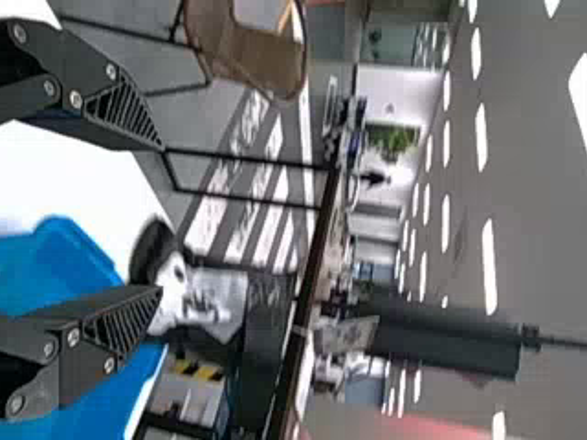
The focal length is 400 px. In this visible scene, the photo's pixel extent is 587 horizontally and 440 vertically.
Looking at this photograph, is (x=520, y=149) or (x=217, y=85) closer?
(x=217, y=85)

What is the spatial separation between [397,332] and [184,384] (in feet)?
4.446

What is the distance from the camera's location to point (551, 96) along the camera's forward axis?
13.082 ft

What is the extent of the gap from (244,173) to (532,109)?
10.928ft

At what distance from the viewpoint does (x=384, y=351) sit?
1812mm

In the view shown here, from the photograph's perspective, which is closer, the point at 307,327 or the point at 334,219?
the point at 307,327

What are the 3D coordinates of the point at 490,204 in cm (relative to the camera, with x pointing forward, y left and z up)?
(524.4, -261.5, 20.8)

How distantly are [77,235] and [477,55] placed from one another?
820.6cm

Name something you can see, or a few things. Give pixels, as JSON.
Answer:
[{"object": "held packet", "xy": [197, 297]}]

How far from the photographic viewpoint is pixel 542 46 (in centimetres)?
438.5

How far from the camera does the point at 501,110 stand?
5456mm

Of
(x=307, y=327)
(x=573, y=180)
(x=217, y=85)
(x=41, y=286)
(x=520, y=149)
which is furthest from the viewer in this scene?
(x=520, y=149)

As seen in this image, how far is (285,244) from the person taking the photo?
219.30 inches

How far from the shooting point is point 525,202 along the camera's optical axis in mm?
4206

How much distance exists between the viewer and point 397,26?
9133 millimetres

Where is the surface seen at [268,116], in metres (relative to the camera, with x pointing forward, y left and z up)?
(3.944, 0.247, 1.032)

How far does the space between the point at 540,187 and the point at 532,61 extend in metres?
1.725

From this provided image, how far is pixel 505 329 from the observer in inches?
67.58
